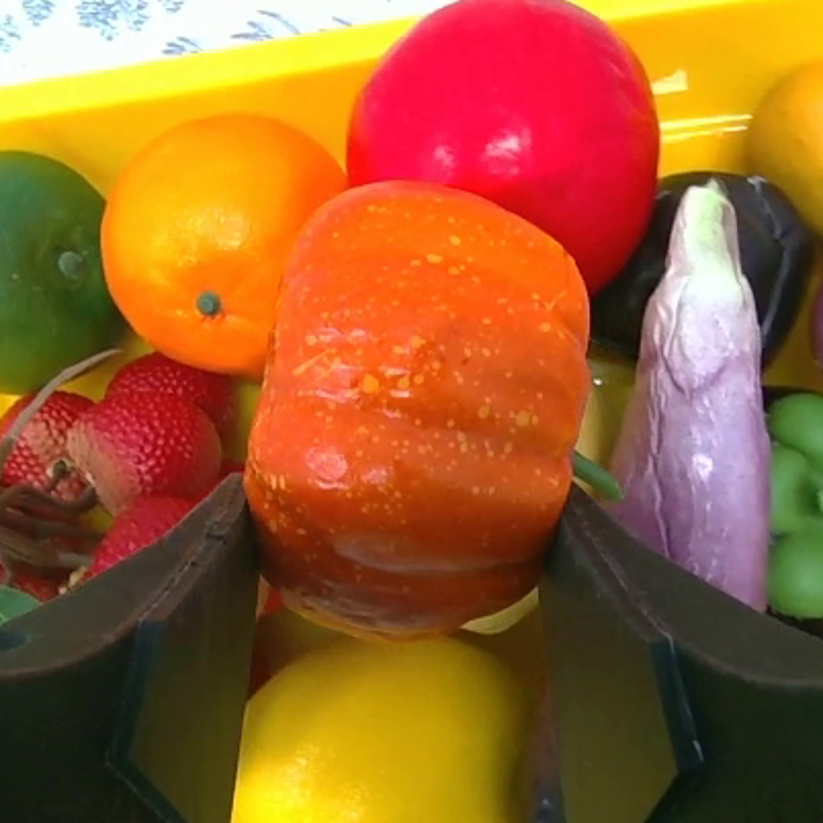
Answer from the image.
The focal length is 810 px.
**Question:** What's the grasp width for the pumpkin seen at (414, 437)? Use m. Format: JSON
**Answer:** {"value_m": 0.049}

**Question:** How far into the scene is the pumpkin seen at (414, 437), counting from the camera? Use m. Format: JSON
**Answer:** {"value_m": 0.113}

